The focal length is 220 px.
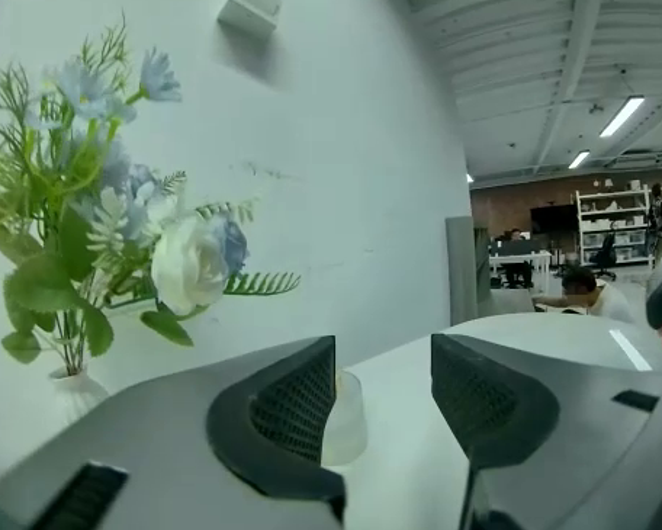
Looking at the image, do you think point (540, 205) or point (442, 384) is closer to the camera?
point (442, 384)

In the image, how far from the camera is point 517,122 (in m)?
1.99

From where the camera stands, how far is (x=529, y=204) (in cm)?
315.4

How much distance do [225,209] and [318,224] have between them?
161mm

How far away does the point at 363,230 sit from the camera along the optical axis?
47.8 cm

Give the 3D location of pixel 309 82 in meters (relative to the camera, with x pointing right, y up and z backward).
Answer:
(-0.058, 0.345, -0.338)

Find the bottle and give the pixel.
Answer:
(346, 418)

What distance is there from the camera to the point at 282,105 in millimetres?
307

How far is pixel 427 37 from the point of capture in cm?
98.1

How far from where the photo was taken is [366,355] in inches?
19.07

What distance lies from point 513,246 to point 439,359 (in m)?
3.82

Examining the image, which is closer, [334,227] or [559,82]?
[334,227]

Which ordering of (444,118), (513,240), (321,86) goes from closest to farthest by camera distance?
(321,86) < (444,118) < (513,240)

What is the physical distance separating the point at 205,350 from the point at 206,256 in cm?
21.5

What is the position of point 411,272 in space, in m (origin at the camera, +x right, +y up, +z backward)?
(0.252, -0.027, -0.661)

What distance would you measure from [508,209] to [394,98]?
448.7cm

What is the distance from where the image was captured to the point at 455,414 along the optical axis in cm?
7.0

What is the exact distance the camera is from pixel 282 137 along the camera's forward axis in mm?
316
